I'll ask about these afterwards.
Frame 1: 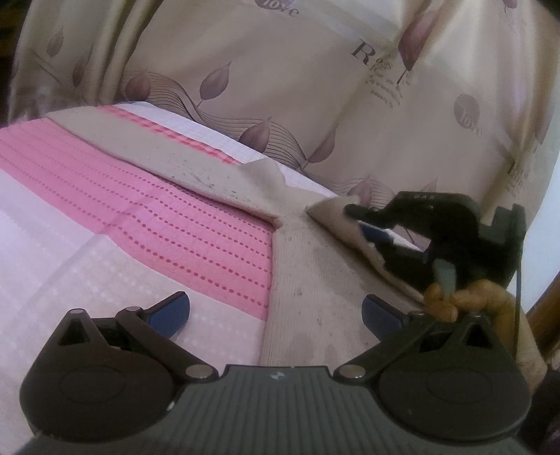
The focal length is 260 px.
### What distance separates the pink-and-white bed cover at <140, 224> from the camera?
Roughly 7.5 inches.

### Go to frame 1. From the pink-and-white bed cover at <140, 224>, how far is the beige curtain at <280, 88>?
Roughly 16.1 inches.

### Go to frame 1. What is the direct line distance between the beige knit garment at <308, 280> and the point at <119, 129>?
Roughly 12.6 inches.

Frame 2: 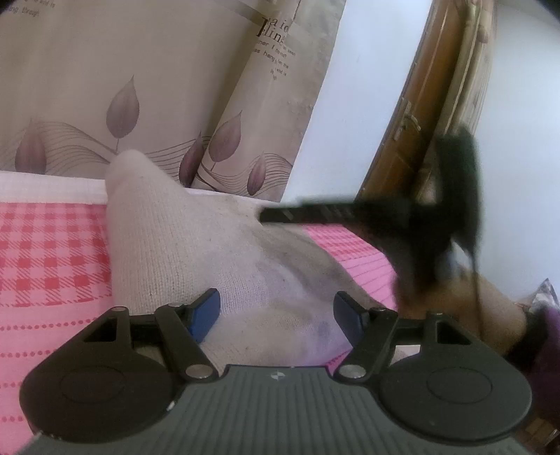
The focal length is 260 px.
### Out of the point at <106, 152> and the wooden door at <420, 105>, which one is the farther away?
The wooden door at <420, 105>.

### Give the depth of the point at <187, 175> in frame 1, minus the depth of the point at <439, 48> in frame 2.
-20.3 inches.

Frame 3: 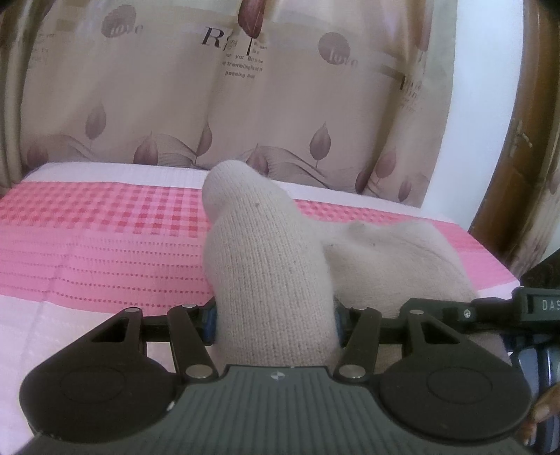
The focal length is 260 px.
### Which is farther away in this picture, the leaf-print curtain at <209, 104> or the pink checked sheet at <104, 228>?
The leaf-print curtain.

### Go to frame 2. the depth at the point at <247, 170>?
Roughly 20.7 inches.

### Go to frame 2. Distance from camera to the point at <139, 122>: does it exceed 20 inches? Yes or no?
No.

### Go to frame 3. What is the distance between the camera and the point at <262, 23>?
Roughly 14.2 inches.

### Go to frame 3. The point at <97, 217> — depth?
Roughly 11.8 inches.

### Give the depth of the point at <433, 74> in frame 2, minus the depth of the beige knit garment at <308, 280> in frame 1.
24.3 inches.

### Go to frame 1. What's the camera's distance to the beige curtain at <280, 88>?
Roughly 18.3 inches.

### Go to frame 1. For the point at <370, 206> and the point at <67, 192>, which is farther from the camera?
The point at <370, 206>.

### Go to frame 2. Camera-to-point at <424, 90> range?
Roughly 33.9 inches.

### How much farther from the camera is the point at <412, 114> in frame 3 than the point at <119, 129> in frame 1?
8.5 inches.

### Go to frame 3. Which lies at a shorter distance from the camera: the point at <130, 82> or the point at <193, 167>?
The point at <130, 82>.

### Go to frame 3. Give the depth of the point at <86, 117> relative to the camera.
Roughly 14.6 inches.

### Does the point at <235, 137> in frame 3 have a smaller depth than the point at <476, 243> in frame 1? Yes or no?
No.

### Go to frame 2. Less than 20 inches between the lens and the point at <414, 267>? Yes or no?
Yes.

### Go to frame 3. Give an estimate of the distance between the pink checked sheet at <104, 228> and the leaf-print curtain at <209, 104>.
Roughly 11.5 inches.

